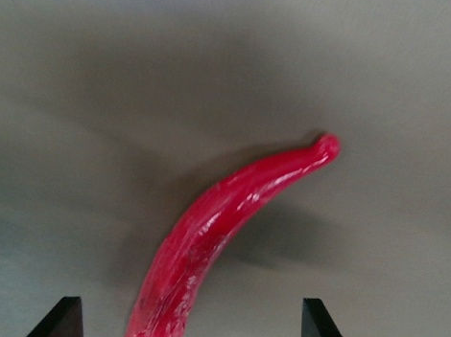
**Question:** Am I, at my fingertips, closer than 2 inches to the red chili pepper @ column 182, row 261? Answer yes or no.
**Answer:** Yes.

